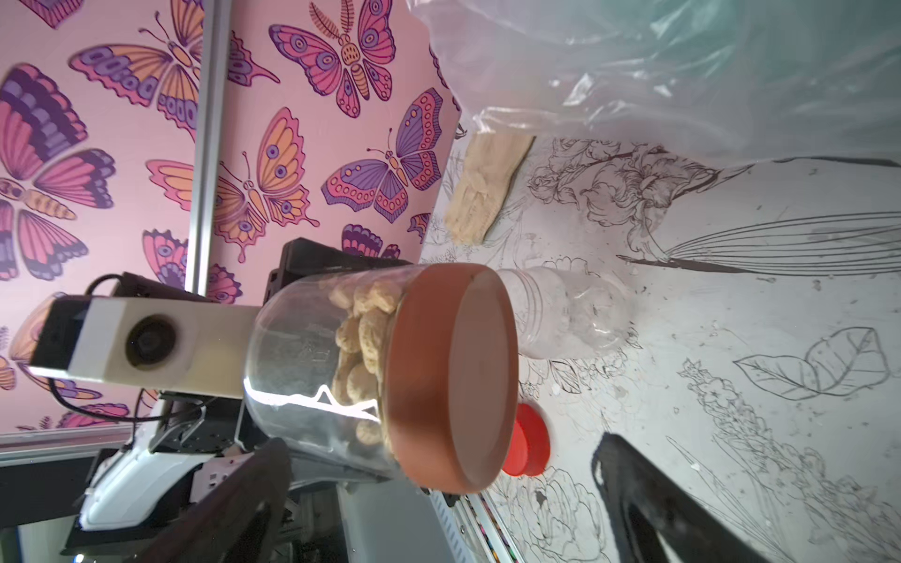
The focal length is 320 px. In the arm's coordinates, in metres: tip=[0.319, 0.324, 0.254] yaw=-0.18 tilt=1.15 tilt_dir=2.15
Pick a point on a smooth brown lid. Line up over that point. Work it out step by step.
Smooth brown lid: at (433, 405)
Spot straight below the gripper: (444, 456)
Error right in the image ≈ 0.003 m
Error up in the image ≈ 0.015 m
Image right, in the arm's axes = (cos(yaw), sin(yaw)) = (cos(-0.18), sin(-0.18)) = (0.984, -0.179)
Image up, in the arm's axes = (-sin(yaw), cos(yaw)) = (0.179, 0.984)
Move = error right * image right + error up * image up = 0.003 * (0.984, -0.179) + 0.015 * (0.179, 0.984) = (0.006, 0.014) m
New position = tip + move = (0.319, 0.324) + (0.006, 0.014) = (0.325, 0.338) m
Length of the move = sqrt(0.006^2 + 0.014^2) = 0.015 m
Lined up already (within 0.02 m)? 0.015 < 0.02, so yes
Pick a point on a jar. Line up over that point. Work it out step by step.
Jar: at (383, 376)
Spot straight below the gripper: (444, 456)
Error right in the image ≈ -0.008 m
Error up in the image ≈ 0.022 m
Image right, in the arm's axes = (cos(yaw), sin(yaw)) = (cos(-0.18), sin(-0.18)) = (0.984, -0.179)
Image up, in the arm's axes = (-sin(yaw), cos(yaw)) = (0.179, 0.984)
Move = error right * image right + error up * image up = -0.008 * (0.984, -0.179) + 0.022 * (0.179, 0.984) = (-0.004, 0.023) m
New position = tip + move = (0.319, 0.324) + (-0.004, 0.023) = (0.315, 0.347) m
Length of the move = sqrt((-0.004)^2 + 0.023^2) = 0.023 m
Lined up already (within 0.02 m)? 0.023 >= 0.02, so no
